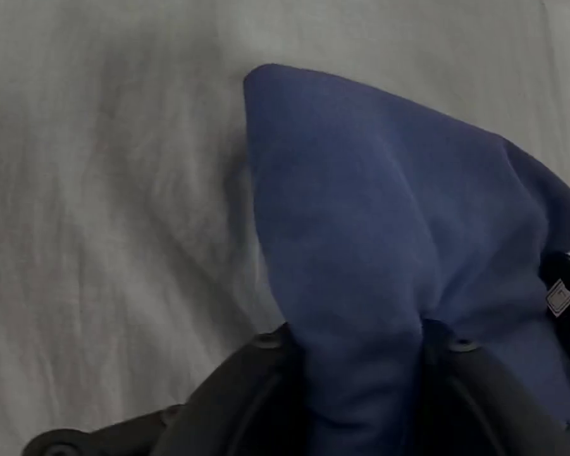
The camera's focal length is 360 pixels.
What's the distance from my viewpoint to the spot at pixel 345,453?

9.0 cm

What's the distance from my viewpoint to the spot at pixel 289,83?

10.5 cm

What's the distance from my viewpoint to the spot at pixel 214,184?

11.6 cm

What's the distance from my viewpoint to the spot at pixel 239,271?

11.8 cm

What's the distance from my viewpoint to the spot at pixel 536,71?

23.3 cm

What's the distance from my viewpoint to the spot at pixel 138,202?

10.6 cm

